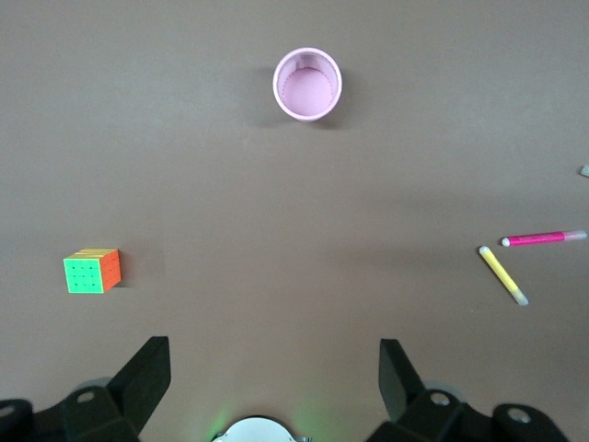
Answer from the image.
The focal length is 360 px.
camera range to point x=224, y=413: 0.70 m
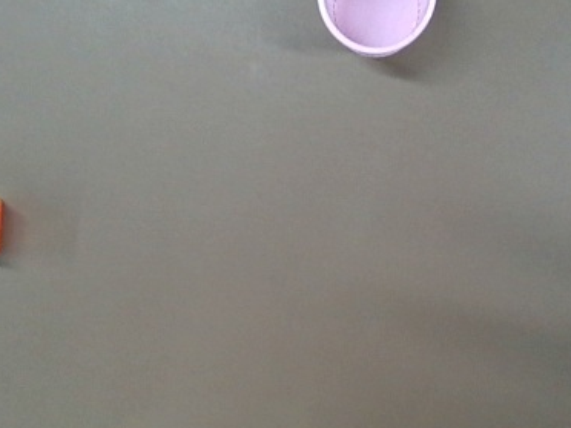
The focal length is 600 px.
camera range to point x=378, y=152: 0.57 m
